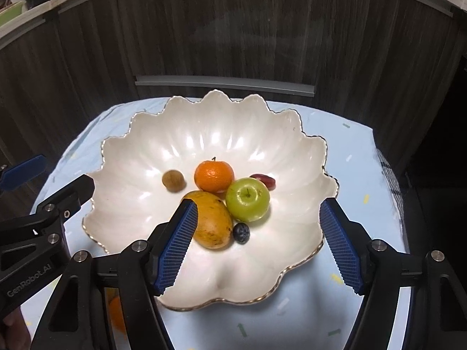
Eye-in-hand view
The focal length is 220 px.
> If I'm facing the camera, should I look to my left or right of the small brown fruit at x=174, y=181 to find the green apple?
left
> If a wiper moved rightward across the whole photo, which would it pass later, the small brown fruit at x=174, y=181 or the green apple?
the green apple
